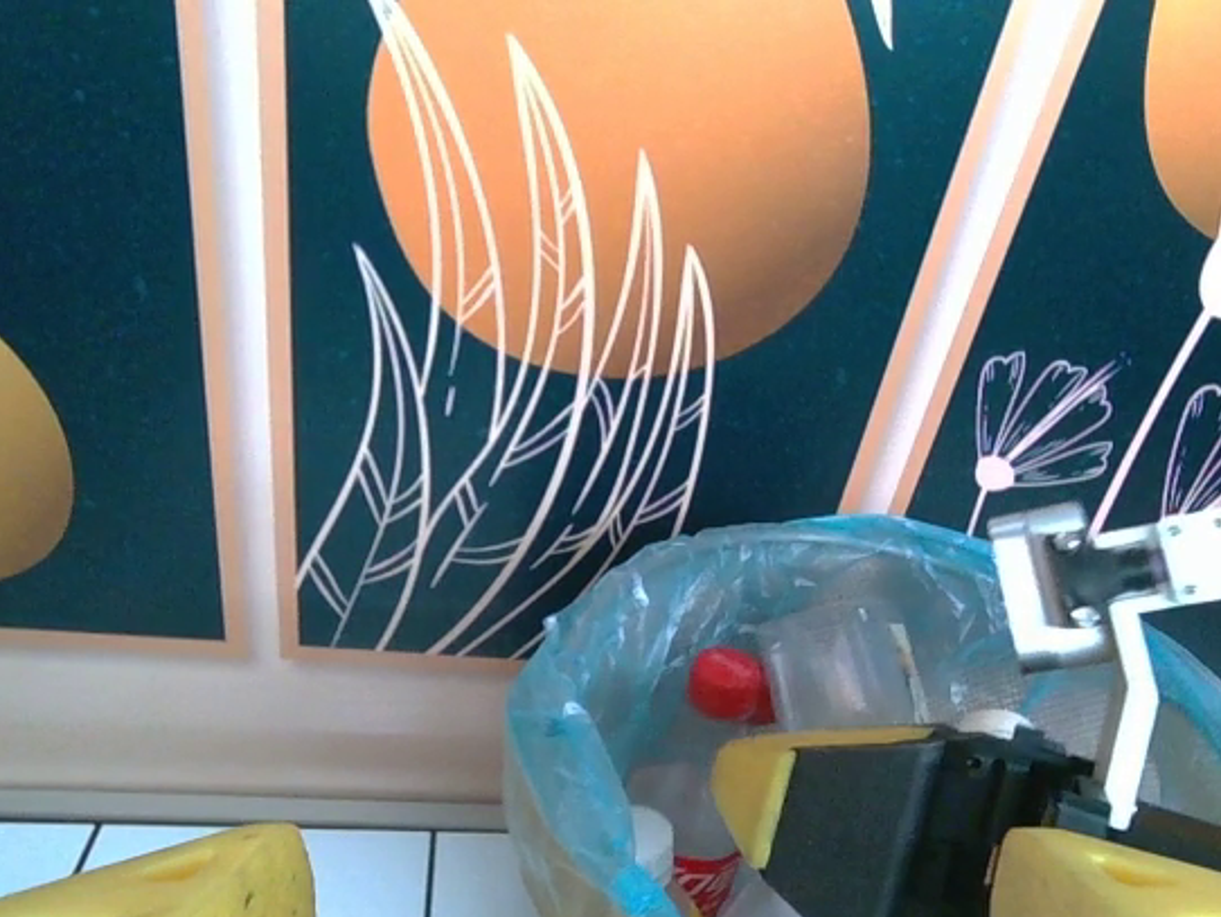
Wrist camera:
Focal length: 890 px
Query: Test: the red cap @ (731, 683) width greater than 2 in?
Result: no
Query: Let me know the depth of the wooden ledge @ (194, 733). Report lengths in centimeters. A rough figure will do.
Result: 56
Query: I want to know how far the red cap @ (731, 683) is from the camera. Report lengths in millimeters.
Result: 379
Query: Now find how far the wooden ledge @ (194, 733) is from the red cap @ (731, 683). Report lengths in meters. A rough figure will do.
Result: 0.38
